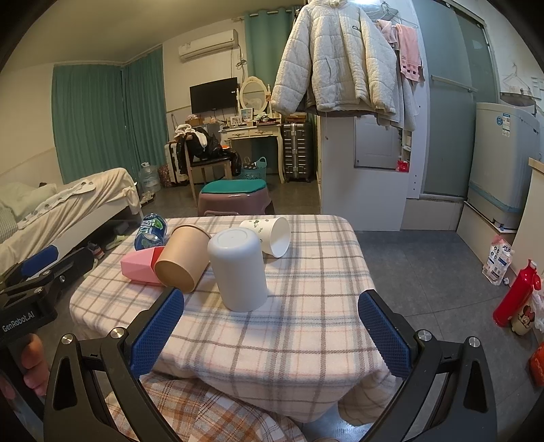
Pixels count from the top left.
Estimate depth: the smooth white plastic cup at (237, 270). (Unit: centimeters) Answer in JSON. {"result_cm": 24.6}
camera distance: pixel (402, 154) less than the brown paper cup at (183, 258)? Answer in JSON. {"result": false}
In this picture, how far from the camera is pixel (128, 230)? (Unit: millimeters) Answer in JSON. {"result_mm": 1688}
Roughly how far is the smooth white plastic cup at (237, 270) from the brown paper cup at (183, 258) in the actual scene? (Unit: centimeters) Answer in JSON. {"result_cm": 10.2}
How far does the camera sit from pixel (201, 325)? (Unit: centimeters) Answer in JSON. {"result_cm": 25.6}
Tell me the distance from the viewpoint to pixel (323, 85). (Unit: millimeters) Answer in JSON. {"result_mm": 811}
